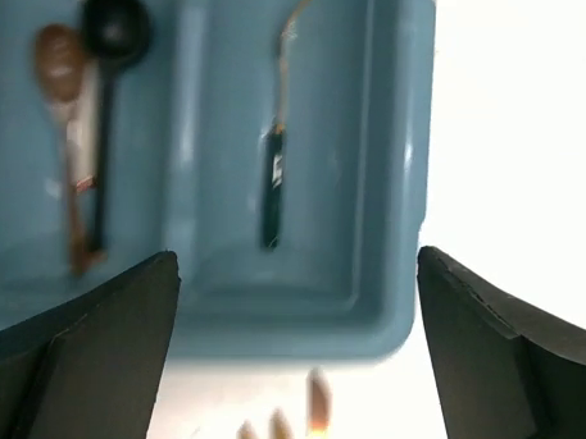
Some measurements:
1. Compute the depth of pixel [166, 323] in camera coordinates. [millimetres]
About 139 millimetres from the camera.
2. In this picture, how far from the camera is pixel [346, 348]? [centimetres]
I'd estimate 28.5 centimetres.
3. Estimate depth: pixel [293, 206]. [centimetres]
About 36.0 centimetres from the camera.
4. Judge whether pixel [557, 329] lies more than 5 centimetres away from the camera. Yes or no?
yes
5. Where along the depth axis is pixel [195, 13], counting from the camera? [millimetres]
The depth is 284 millimetres.
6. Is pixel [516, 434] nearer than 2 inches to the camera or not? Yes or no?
no
